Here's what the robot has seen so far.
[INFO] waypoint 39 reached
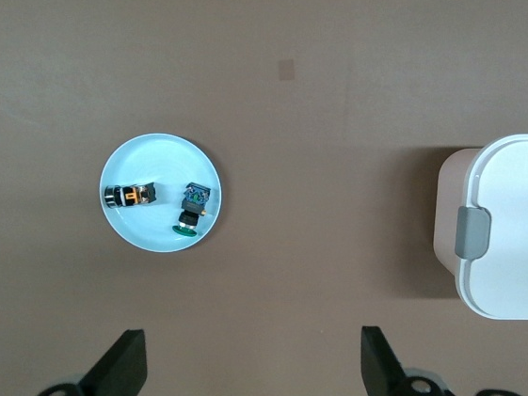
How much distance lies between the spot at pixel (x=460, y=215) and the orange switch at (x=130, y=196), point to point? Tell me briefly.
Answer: Around 452 millimeters.
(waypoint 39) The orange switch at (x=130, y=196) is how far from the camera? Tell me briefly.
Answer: Close to 547 millimeters.
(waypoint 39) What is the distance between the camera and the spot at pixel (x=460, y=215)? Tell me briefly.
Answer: Approximately 436 millimeters.
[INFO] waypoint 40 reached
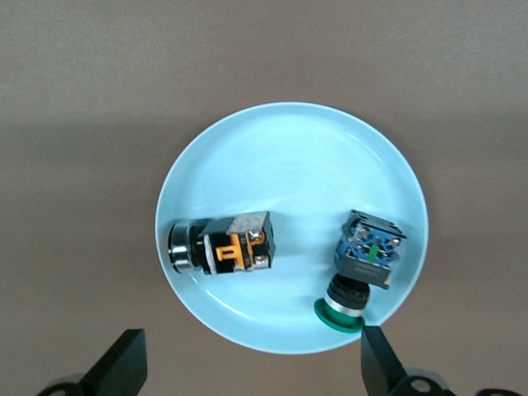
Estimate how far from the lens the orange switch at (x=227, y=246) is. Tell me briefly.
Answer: Somewhere near 236 millimeters.
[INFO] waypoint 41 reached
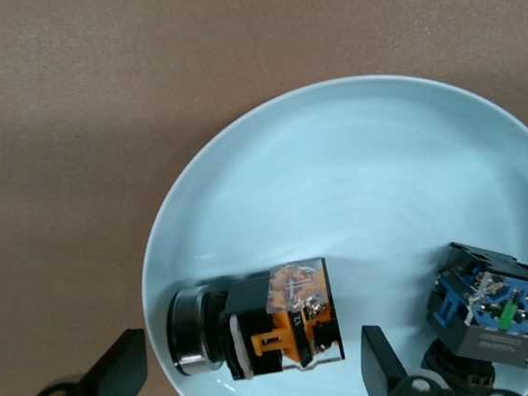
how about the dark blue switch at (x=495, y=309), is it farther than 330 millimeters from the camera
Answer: no
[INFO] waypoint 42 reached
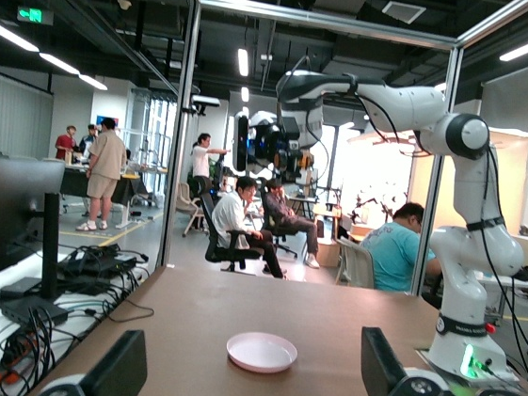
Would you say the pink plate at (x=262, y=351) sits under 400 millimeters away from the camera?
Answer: no
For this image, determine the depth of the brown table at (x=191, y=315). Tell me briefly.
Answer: Somewhere near 1124 millimeters.
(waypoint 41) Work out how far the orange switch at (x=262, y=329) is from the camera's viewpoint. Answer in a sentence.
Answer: I'd say 138 millimeters.
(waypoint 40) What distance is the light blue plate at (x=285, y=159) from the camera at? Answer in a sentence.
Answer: The light blue plate at (x=285, y=159) sits about 251 millimeters away.
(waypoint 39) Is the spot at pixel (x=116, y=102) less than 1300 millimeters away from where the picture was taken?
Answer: yes
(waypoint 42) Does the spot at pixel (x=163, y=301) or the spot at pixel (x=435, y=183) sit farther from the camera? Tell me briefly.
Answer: Looks like the spot at pixel (x=435, y=183).
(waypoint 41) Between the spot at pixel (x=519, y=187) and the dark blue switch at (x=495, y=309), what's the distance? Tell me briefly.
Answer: About 52 millimeters apart.
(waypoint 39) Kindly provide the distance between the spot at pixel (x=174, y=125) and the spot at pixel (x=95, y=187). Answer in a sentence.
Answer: My estimate is 160 millimeters.
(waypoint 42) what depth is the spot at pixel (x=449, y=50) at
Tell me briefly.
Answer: Approximately 1546 millimeters.
